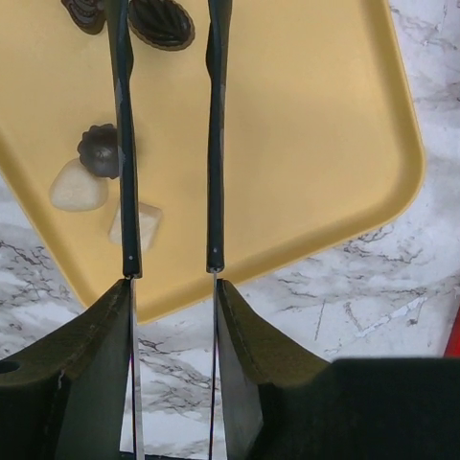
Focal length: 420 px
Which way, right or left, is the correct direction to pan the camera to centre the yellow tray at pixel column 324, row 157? right
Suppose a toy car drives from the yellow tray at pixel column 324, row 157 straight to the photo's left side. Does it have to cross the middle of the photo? yes
